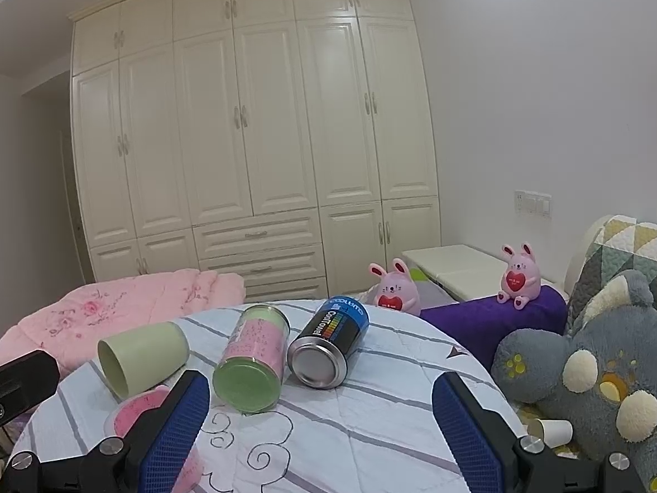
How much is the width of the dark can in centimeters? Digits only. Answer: 5.3
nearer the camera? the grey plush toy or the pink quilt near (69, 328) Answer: grey plush toy
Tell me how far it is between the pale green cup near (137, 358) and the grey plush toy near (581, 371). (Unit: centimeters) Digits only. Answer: 75.0
